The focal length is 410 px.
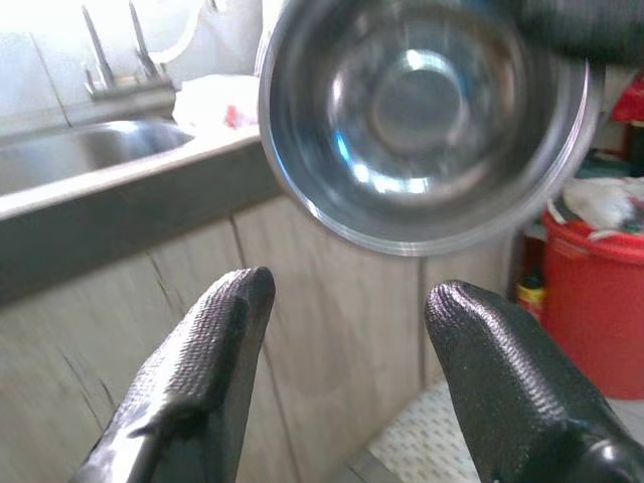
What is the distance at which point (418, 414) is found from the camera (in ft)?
3.415

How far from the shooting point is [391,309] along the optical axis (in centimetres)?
90.8

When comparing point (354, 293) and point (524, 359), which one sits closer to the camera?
point (524, 359)

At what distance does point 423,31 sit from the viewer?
167 mm

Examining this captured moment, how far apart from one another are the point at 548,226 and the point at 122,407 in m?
1.106

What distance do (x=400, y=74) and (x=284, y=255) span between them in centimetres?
49.4

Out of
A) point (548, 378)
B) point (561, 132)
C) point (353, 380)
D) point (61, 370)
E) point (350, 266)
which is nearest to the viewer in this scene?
point (548, 378)

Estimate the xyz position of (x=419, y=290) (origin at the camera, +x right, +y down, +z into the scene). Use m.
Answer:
(0.223, 0.114, 0.953)

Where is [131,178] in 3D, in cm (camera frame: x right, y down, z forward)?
(-21.4, -7.0, 45.5)

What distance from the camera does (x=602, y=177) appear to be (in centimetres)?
101.1

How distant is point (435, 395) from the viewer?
1076 mm

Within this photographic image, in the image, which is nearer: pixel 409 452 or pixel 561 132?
pixel 561 132

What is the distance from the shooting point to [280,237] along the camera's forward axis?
2.092ft

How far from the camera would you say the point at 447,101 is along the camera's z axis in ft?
0.593

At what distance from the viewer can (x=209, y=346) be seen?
65 mm

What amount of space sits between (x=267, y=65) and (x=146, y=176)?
34.2 cm

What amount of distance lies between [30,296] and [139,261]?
11.5cm

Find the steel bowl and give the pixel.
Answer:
(423, 112)
